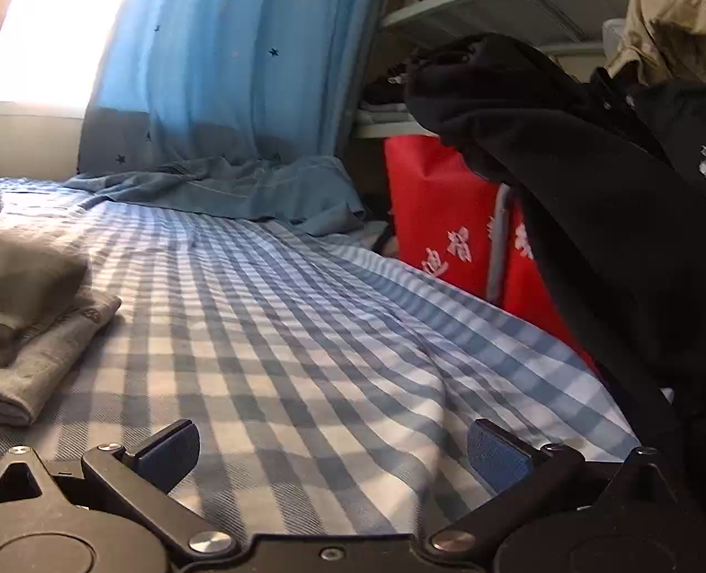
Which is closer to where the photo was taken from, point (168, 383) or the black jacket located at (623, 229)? Point (168, 383) is closer.
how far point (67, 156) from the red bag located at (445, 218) It's about 129.5 cm.
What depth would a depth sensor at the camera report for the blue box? I can't tell, because I don't see any blue box.
